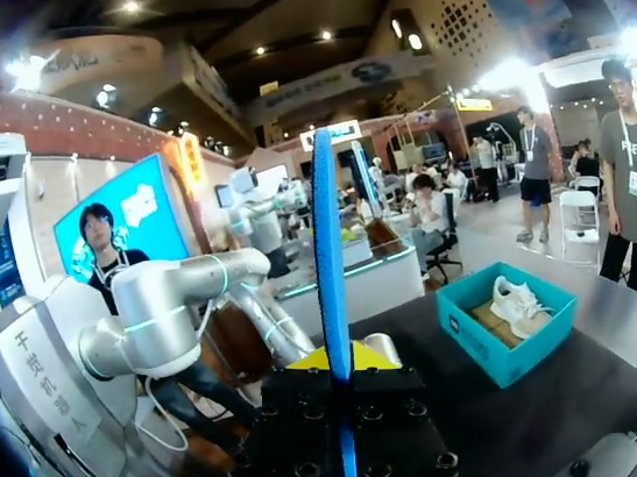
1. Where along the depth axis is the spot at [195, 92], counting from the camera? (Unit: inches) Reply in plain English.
Measured from the camera, the spot at [195, 92] is 147.5 in away.
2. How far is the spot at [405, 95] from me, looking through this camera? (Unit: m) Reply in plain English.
The depth of the spot at [405, 95] is 5.642 m.
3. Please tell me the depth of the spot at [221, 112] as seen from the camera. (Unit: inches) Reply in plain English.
The z-distance from the camera to the spot at [221, 112] is 196.6 in.
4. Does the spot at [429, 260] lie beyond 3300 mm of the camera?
no
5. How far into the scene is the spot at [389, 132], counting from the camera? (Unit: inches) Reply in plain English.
The z-distance from the camera to the spot at [389, 132] is 238.0 in.
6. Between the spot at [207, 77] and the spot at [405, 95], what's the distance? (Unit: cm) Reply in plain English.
Straight-line distance, the spot at [207, 77] to the spot at [405, 95]: 509.6 cm.
